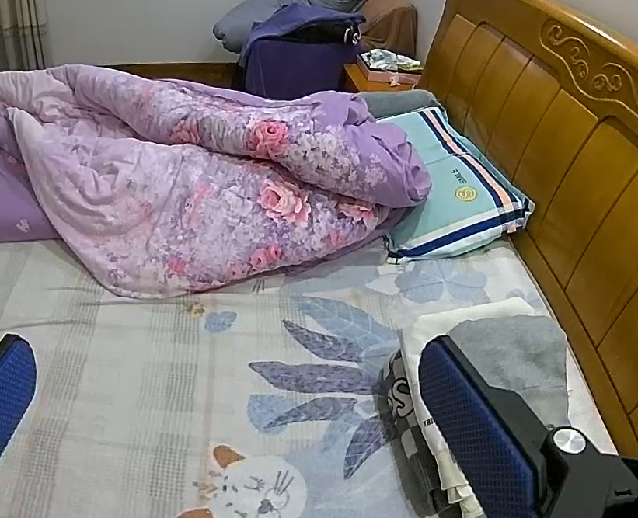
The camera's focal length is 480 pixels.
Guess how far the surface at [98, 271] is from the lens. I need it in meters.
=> Approximately 0.952 m.
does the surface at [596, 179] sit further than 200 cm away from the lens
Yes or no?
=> No
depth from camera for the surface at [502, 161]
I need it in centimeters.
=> Its depth is about 127.5 cm.
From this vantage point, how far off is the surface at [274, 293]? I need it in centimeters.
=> 101.8 cm from the camera.
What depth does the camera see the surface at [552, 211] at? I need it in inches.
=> 41.7 in.
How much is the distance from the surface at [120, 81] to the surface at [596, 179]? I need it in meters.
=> Approximately 1.357 m.
